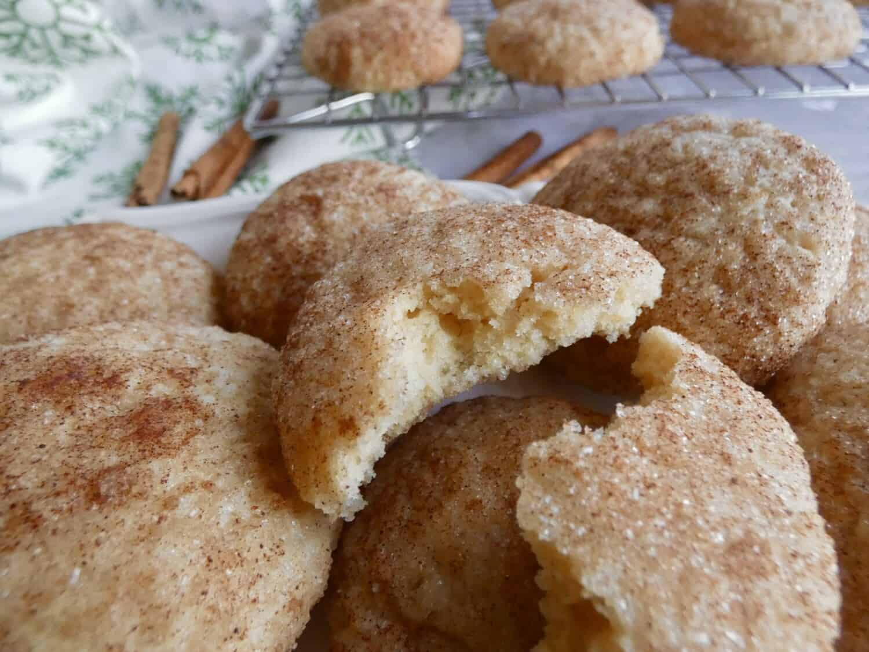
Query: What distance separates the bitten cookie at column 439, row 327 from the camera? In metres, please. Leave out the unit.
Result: 0.167
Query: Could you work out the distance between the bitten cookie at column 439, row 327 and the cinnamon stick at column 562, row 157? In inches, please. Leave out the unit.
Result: 5.8
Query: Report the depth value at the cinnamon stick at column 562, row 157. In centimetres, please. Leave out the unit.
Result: 29.5
